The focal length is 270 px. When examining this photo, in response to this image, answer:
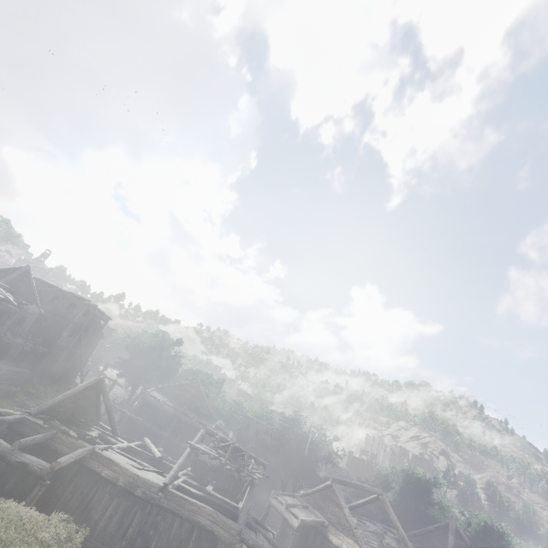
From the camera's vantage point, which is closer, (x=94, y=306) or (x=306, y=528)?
(x=306, y=528)

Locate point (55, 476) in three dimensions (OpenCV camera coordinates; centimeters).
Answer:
(-1146, 1061, 1435)

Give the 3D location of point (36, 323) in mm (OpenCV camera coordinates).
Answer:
(-28075, 5817, 32375)

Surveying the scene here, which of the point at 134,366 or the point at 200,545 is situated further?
the point at 134,366

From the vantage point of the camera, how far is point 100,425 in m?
23.2

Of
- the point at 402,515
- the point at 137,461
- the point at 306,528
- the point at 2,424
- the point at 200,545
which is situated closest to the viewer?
the point at 200,545

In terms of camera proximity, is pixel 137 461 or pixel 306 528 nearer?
pixel 137 461

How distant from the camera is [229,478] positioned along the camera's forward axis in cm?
2125

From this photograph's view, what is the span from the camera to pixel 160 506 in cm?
1412

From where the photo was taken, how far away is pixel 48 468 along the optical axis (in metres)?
12.8

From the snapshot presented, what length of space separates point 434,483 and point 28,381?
48.8 meters

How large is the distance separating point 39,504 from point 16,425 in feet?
14.5

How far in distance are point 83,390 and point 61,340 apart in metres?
16.1

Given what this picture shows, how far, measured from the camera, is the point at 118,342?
41.3 metres

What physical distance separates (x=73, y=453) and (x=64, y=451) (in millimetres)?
1542

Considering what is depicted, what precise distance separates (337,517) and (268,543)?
7.46 m

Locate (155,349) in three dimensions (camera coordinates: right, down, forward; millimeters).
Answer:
(-19436, 12419, 44906)

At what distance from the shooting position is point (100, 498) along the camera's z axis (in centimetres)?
1411

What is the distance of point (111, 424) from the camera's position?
2108 centimetres

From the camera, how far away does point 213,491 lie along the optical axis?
1833 cm

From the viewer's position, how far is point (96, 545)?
1313 cm

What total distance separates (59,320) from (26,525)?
3144cm

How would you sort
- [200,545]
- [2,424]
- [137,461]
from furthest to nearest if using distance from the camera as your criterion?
[137,461]
[2,424]
[200,545]
